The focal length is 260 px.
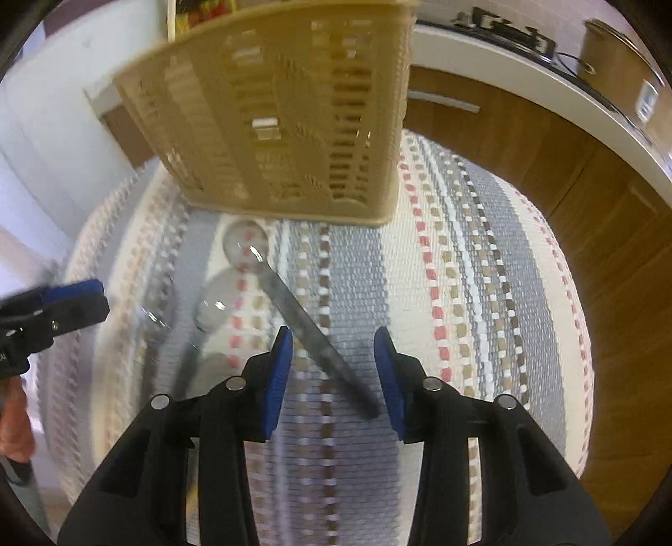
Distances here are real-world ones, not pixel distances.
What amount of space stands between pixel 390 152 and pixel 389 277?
0.251 ft

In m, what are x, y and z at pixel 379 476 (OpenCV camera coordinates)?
(0.024, 0.111, 0.108)

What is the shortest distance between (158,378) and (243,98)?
18.2cm

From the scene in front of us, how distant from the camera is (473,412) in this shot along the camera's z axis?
68 millimetres

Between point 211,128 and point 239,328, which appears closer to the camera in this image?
point 211,128

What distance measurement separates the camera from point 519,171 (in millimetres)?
316

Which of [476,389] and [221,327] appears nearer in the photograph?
[476,389]

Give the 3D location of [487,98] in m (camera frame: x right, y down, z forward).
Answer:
(0.197, -0.225, 0.233)

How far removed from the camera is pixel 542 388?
0.382 feet

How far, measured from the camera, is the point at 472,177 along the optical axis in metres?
0.196

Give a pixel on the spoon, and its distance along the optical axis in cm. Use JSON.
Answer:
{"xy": [294, 311], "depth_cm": 15.6}

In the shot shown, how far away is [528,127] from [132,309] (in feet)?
1.657

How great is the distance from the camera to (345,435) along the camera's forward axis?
0.121 metres

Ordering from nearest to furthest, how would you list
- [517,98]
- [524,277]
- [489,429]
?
[489,429], [524,277], [517,98]

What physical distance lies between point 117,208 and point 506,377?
1.358 ft

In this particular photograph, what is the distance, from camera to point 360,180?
0.146m

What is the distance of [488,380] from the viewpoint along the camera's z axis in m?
0.126

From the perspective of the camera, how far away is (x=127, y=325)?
15.9cm

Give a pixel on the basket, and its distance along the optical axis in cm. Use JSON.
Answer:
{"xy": [286, 118], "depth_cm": 11.0}
